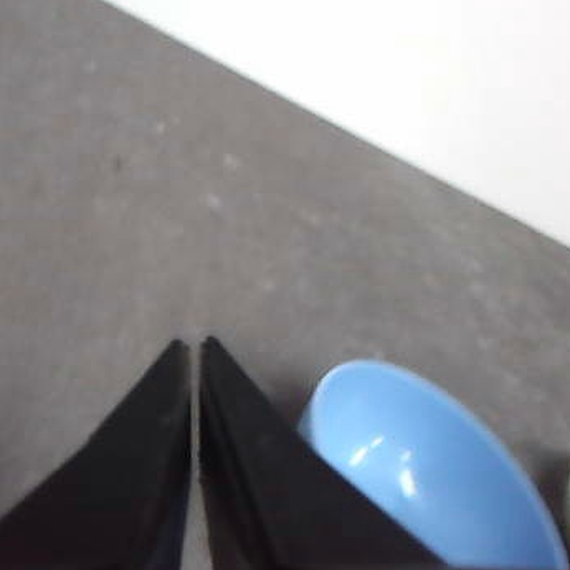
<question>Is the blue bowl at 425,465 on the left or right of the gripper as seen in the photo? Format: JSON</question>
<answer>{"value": "right"}</answer>
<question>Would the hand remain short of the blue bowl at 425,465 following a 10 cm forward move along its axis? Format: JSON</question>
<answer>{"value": true}</answer>
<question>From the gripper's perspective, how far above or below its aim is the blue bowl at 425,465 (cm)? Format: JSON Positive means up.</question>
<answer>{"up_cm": -20.2}</answer>
